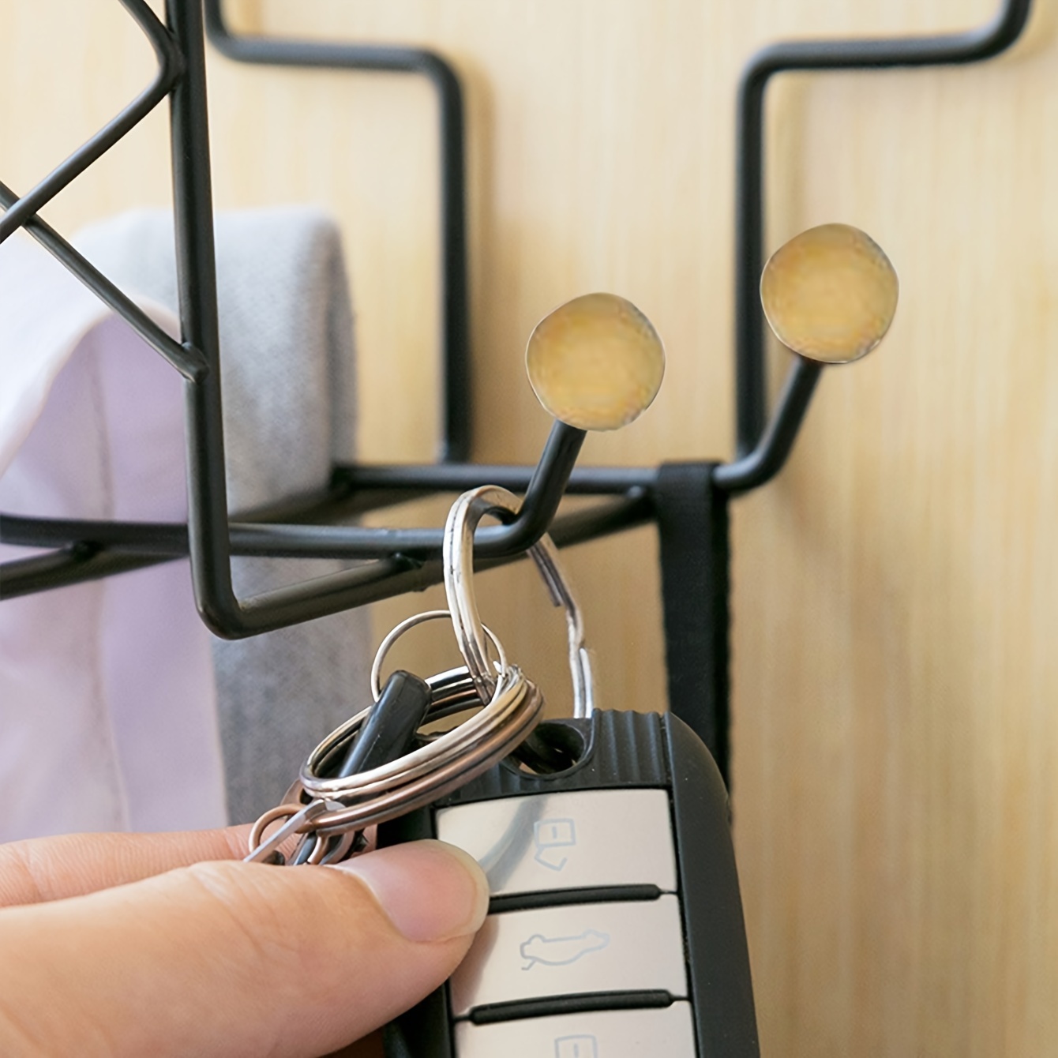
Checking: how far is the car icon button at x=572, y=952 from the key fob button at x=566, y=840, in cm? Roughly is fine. 1
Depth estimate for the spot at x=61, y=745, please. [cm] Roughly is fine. 24
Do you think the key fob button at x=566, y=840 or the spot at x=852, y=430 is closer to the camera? key fob button at x=566, y=840
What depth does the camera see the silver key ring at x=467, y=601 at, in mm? 185
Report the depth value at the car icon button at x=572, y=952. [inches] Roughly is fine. 7
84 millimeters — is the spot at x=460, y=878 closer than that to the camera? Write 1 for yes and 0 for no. 0
